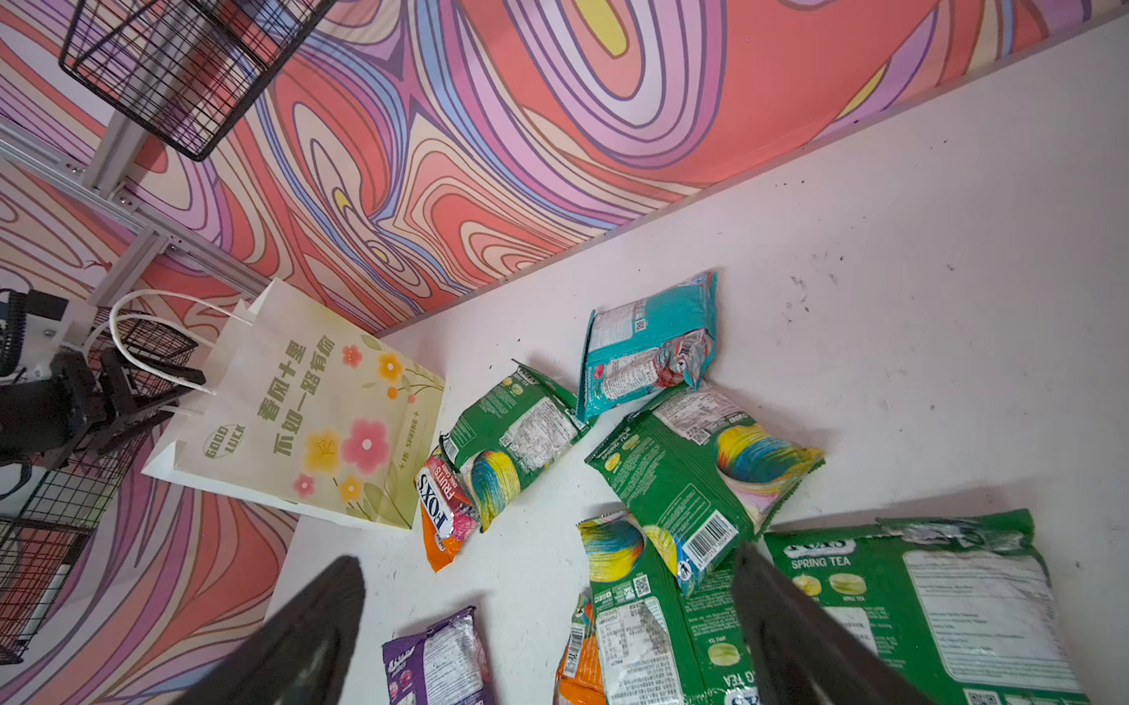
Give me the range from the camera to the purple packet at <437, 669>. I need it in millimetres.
374 millimetres.
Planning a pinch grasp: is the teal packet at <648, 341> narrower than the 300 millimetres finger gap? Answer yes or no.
Yes.
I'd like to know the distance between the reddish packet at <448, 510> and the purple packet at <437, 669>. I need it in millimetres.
140 millimetres or so.
